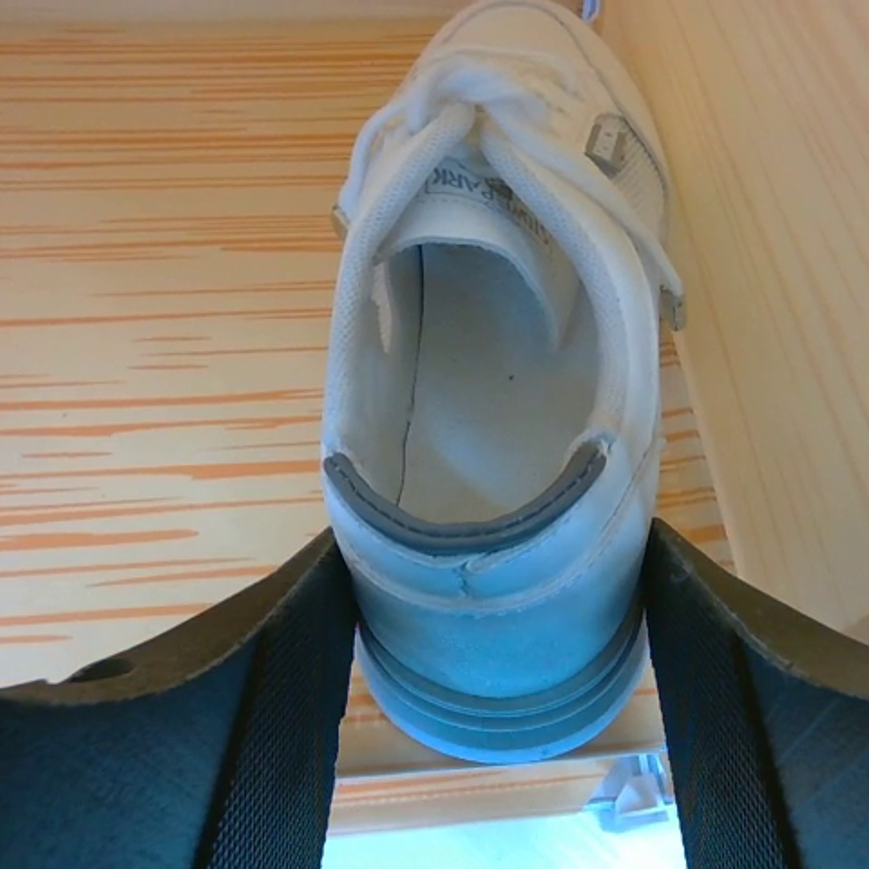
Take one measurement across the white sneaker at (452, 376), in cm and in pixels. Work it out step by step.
Physical size ~ 5.8 cm
Edge pixels: (328, 367), (659, 392)
Apparent size = sqrt((659 - 328)**2 + (392 - 367)**2) = 332 px
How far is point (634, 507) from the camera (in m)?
0.119
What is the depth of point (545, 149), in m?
0.127
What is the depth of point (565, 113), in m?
0.137
